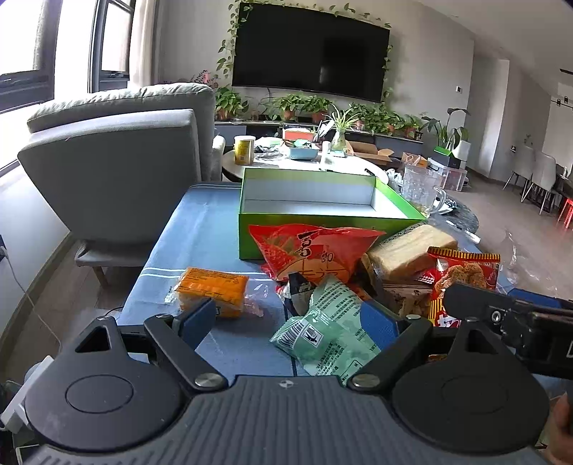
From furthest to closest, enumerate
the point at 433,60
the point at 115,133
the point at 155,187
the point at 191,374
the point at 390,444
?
1. the point at 433,60
2. the point at 155,187
3. the point at 115,133
4. the point at 191,374
5. the point at 390,444

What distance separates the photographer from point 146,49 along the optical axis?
1.66 m

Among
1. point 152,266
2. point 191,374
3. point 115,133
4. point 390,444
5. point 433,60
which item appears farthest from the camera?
point 433,60

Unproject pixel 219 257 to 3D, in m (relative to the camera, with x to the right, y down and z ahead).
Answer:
(-0.092, 0.025, 0.364)

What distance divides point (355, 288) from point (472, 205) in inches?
113.15

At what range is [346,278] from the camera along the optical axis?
0.29 m

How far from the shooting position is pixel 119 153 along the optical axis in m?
0.55

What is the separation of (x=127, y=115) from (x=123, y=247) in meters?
0.55

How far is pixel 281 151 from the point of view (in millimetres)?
1255

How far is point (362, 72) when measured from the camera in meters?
2.40

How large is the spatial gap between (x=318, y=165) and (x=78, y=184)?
0.98 m

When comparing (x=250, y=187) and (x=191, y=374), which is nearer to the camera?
(x=191, y=374)

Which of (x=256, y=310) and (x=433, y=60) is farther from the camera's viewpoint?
(x=433, y=60)

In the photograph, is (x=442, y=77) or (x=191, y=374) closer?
(x=191, y=374)

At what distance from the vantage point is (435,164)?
2.57 metres

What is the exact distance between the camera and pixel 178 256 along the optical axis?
35.7 centimetres

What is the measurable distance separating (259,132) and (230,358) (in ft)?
8.16

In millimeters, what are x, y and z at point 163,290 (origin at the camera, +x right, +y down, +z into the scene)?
(-147, 62, 295)

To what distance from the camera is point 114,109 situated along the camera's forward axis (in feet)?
1.73

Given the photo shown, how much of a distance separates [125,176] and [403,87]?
3.11m

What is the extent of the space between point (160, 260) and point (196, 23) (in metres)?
2.71

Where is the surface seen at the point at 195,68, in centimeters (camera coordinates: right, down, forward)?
(-88.1, -166.9, 212.9)

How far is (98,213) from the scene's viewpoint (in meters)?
0.71
